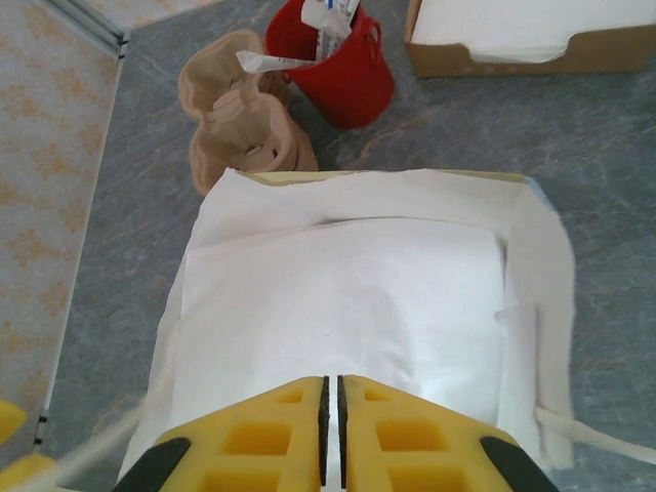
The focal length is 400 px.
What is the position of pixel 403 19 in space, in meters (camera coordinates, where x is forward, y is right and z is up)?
(0.464, 0.083, 0.260)

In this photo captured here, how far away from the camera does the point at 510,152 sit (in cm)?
38.0

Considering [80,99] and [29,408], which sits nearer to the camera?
[29,408]

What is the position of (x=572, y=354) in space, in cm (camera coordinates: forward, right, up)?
(32.4, 19.6, -9.1)

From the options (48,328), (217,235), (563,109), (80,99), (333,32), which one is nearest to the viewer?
(217,235)

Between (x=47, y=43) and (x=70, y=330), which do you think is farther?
(x=47, y=43)

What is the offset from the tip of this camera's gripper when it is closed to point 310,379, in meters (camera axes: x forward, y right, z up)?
(-0.007, -0.005, 0.006)

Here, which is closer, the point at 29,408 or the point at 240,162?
the point at 240,162

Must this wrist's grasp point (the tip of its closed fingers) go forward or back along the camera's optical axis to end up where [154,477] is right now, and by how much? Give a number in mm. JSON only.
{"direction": "back", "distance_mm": 38}

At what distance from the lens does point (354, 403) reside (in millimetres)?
75

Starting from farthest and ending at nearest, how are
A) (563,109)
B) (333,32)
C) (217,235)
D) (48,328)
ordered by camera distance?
(48,328), (563,109), (333,32), (217,235)

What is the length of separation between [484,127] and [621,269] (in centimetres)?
17.6

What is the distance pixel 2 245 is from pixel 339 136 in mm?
524

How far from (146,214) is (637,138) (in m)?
0.575

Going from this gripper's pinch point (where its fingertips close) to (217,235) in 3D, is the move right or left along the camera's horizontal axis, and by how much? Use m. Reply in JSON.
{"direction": "left", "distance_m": 0.050}

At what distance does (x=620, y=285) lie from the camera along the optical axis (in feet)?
1.052

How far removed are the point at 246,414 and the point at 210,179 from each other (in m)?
0.336

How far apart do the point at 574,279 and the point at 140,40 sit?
28.69 inches

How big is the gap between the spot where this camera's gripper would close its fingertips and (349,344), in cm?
14.0

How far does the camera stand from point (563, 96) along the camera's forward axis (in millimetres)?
372

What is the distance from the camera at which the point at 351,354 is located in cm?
23.0

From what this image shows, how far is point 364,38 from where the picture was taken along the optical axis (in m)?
0.359

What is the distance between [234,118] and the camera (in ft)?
1.300

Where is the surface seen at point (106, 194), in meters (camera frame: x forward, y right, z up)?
(0.616, -0.350, 0.075)

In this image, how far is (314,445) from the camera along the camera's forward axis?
63 mm

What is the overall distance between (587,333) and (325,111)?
32.6 centimetres

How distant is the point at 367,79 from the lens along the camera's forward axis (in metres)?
0.395
